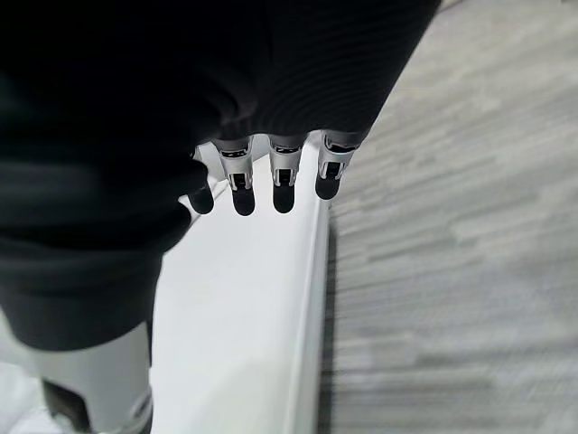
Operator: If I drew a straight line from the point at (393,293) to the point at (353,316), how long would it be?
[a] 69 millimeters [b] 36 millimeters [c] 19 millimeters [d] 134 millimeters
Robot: [d] 134 millimeters
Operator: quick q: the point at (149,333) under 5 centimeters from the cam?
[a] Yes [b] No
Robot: [b] No
